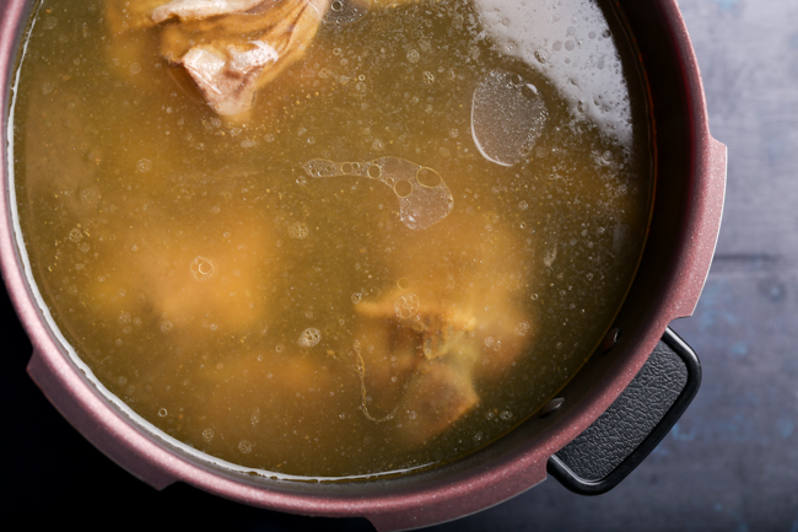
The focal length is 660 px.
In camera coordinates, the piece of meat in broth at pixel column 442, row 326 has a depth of 25 centimetres.
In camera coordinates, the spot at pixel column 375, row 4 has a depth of 25 centimetres.
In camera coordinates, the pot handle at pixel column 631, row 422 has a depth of 24 centimetres.
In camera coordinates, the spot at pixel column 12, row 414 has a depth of 28 centimetres.
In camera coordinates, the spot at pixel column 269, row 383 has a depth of 25 centimetres.
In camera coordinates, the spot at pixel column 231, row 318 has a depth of 25 centimetres.
